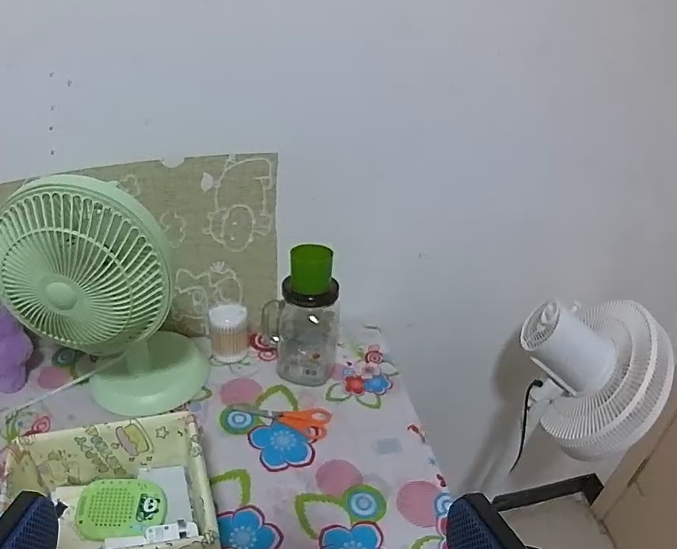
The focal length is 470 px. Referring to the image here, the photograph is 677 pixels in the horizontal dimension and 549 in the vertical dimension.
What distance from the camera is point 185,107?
563mm

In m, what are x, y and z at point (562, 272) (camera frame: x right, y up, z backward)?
(0.431, 0.020, -0.835)

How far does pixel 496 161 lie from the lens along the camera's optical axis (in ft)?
2.304

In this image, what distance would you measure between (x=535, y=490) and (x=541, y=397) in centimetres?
72.5

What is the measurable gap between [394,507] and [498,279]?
1.564 ft

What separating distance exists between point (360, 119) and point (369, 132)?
0.073 ft

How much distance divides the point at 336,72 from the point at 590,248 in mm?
576

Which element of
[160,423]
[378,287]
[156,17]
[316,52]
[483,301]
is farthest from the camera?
[483,301]

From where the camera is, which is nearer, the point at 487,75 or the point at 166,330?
the point at 487,75

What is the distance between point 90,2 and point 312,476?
64.2 centimetres

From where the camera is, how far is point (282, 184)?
0.645 metres

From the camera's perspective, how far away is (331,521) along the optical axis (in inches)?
17.27

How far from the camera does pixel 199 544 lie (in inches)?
12.17

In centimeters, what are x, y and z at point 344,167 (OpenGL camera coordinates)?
(1.2, 15.2, -65.6)

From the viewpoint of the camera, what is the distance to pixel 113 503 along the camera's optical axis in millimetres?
373

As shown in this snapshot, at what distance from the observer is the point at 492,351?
885 mm

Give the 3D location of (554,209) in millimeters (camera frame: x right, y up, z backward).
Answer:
(383, 127, -767)

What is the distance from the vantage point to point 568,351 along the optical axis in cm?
67.6

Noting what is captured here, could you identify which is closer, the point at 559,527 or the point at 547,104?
the point at 547,104

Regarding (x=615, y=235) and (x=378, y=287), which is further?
(x=615, y=235)

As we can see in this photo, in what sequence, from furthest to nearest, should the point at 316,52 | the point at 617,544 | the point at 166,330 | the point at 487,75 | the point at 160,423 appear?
the point at 617,544 → the point at 166,330 → the point at 487,75 → the point at 316,52 → the point at 160,423

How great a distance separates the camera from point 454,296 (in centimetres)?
80.3

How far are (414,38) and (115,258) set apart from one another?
48.3cm
